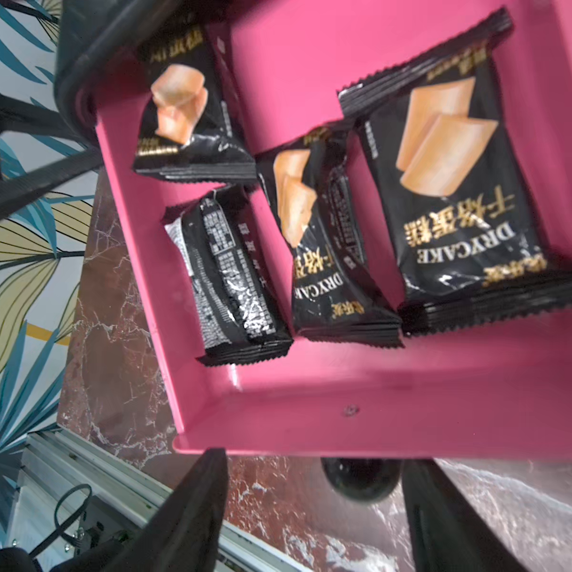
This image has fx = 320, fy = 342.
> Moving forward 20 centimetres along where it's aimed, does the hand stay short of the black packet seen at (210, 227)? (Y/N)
N
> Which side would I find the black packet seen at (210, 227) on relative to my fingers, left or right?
left
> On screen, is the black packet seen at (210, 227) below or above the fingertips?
above
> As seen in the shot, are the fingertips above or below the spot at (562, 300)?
below
